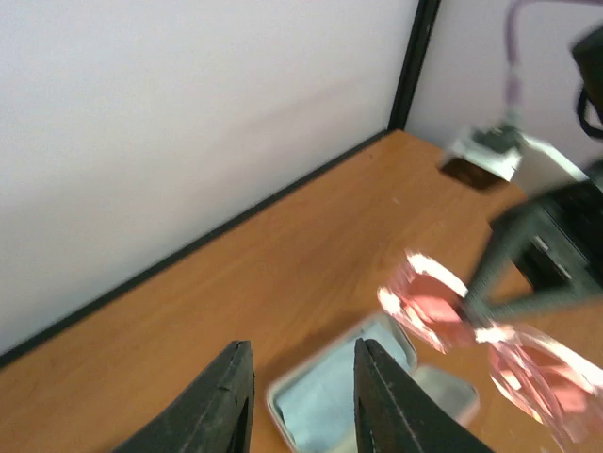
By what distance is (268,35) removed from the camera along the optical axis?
0.45 meters

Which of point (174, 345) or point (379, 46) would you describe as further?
point (379, 46)

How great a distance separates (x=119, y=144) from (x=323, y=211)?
0.31m

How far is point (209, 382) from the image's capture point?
0.227ft

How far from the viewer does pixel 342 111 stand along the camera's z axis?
25.91 inches

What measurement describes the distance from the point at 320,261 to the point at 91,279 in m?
0.28

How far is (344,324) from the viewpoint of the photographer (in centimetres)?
43.2

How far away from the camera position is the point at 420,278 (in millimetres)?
238

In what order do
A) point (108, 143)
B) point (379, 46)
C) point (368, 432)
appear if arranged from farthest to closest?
point (379, 46)
point (108, 143)
point (368, 432)

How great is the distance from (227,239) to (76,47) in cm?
28.5

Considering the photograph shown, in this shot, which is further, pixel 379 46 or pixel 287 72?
pixel 379 46

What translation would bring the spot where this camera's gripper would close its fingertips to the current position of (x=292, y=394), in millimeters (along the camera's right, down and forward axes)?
(-7, 117, 240)

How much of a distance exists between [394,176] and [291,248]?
0.26m

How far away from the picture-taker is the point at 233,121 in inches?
18.72

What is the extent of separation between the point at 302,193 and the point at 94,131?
1.074ft

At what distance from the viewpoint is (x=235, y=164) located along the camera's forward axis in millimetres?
519

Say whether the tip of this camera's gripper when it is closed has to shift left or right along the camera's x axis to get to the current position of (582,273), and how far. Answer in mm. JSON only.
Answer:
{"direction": "right", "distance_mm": 166}

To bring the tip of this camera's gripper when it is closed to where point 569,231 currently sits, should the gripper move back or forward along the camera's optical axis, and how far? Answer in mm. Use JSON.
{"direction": "forward", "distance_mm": 122}

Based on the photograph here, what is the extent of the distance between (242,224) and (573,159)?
570 mm

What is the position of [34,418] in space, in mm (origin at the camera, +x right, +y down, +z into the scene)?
(-245, 177, 338)

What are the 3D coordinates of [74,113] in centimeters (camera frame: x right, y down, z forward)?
(-20.1, -10.2, 32.8)

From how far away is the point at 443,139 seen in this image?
0.78 meters

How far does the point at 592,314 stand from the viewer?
0.46 metres

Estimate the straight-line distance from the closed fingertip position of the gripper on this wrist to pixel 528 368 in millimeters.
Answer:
208

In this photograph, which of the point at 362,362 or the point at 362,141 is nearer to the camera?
the point at 362,362

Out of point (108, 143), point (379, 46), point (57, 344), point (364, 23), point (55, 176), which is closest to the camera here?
point (55, 176)

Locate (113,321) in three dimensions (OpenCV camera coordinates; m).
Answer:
(-0.210, 0.106, 0.415)
